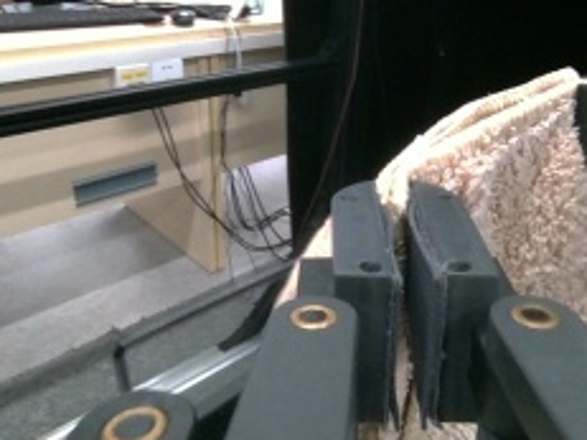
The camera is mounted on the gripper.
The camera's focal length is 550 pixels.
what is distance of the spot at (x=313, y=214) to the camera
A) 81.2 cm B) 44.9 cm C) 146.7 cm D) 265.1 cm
C

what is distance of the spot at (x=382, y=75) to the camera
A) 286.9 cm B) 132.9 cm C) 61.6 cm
B

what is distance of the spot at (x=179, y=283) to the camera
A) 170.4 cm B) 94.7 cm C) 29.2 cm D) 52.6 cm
A

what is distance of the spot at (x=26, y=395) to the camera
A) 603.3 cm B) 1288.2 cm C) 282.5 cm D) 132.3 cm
D

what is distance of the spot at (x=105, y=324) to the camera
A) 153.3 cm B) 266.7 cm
A

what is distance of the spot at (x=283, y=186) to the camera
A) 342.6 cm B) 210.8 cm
B

